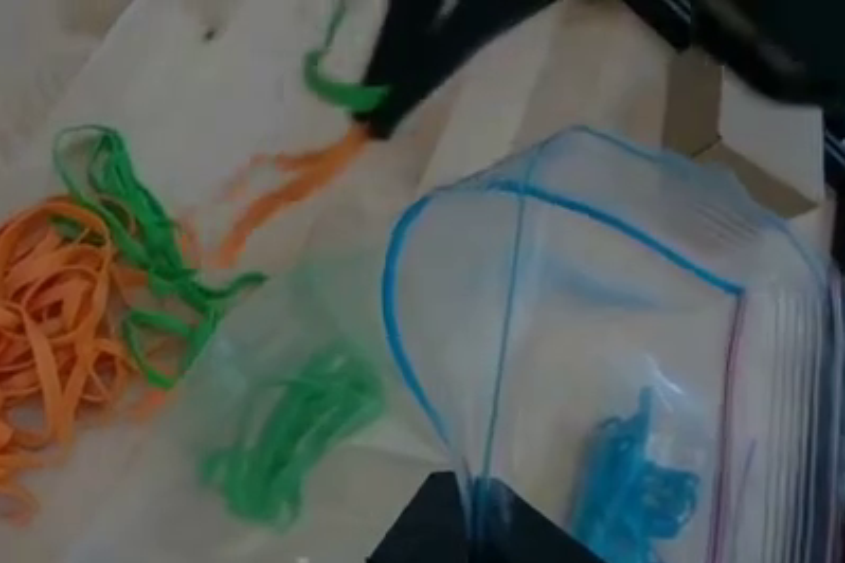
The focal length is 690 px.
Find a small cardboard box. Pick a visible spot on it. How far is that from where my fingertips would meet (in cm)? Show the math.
Where the fingertips would meet: pixel (460, 496), depth ≈ 10.9 cm
Small cardboard box: pixel (750, 134), depth ≈ 46.7 cm
Forward = object depth - fingertip depth = 46.7 - 10.9 = 35.8 cm
Right of the fingertips ≈ 23.4 cm
Down from the fingertips ≈ -18.7 cm
Total distance = sqrt(forward^2 + right^2 + down^2) = sqrt(35.8^2 + 23.4^2 + (-18.7)^2) = 46.7 cm
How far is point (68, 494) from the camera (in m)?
0.28
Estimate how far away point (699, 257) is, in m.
0.49
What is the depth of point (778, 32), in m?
0.16
